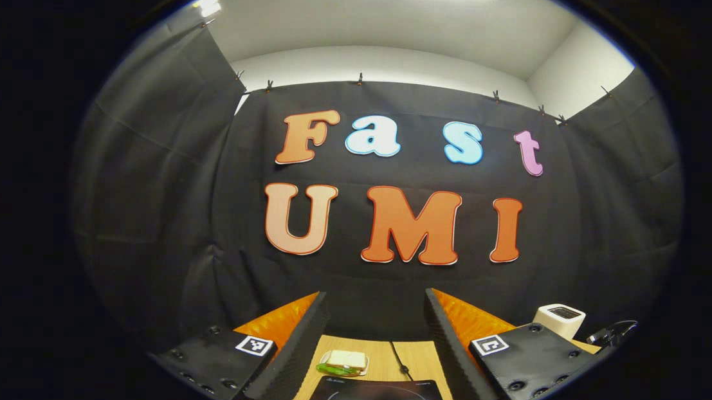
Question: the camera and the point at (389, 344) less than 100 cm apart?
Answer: Yep.

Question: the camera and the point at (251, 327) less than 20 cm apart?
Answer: Yep.

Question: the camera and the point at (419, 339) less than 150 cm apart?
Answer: Yep.

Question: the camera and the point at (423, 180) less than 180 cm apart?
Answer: Yep.

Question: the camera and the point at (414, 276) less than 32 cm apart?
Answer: Nope.

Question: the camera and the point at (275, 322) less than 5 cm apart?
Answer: Nope.

